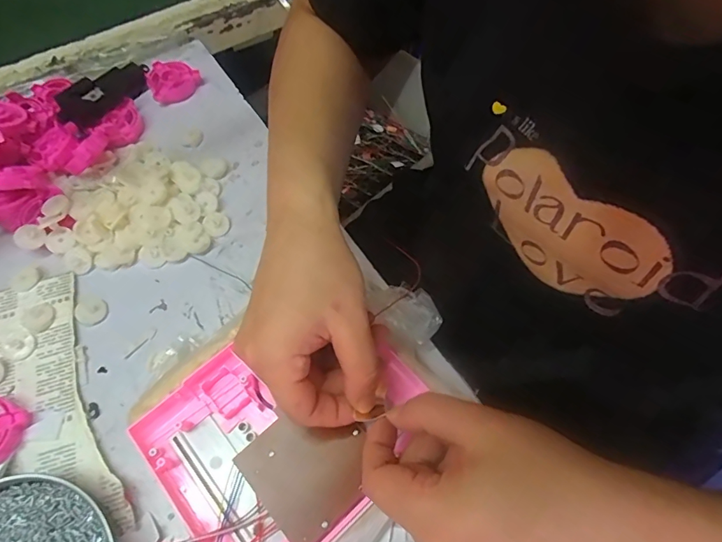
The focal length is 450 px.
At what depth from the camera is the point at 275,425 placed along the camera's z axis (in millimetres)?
286

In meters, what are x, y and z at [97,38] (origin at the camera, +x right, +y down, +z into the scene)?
(-0.300, -0.264, 0.495)

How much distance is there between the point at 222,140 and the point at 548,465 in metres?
0.392

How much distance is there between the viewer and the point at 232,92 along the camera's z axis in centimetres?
47.5

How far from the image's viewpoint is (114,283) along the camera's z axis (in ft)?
1.214

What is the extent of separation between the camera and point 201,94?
1.573 ft

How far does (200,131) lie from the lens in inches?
17.64

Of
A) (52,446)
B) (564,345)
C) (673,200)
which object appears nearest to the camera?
(673,200)

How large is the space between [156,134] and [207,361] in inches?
10.56

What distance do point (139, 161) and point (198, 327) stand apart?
184 millimetres

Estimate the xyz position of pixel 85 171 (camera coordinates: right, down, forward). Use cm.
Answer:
(-25.9, -9.3, 40.8)

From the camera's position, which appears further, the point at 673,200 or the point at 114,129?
the point at 114,129

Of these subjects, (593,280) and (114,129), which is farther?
(114,129)

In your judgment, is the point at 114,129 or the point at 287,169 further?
the point at 114,129

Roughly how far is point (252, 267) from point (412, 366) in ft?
0.533

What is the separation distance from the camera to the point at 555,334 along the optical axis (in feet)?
1.231

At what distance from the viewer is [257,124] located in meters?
0.456

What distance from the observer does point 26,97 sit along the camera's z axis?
17.64 inches

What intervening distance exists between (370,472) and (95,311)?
10.31 inches

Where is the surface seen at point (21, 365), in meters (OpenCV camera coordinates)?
(-0.260, 0.073, 0.331)

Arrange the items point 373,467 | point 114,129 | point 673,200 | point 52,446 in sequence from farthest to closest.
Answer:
1. point 114,129
2. point 52,446
3. point 373,467
4. point 673,200

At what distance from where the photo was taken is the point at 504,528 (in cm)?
19.9

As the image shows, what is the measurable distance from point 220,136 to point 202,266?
14.7 centimetres
